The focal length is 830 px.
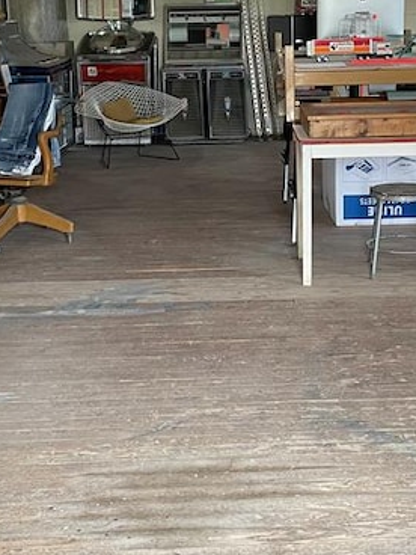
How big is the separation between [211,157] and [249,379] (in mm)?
4238

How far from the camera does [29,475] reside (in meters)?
2.68

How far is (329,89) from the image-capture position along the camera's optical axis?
272 inches

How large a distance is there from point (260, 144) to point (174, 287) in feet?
12.5

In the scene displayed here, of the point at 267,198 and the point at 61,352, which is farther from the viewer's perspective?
the point at 267,198

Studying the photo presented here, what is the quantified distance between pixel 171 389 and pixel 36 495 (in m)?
0.70

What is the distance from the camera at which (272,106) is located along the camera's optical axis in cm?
807

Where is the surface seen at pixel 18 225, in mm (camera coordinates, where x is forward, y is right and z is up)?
(5373, -1183, 341)

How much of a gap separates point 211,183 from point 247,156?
102cm

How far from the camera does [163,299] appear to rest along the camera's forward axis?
402cm

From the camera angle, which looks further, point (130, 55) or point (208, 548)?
point (130, 55)

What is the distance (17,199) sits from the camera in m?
5.07

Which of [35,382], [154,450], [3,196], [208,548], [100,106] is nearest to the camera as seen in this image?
[208,548]

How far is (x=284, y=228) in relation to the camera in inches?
199

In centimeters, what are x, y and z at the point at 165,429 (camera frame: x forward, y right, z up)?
(289, -14, -48)

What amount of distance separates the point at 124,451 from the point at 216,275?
165 cm

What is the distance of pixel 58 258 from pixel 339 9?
2173mm

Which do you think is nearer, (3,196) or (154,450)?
(154,450)

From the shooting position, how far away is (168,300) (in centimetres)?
400

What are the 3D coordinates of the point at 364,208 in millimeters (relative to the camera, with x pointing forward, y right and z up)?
(5033, 951, 417)

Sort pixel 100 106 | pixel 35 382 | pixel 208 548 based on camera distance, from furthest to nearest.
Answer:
pixel 100 106 > pixel 35 382 > pixel 208 548

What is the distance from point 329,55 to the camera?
4.67 metres

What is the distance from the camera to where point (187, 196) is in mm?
5907
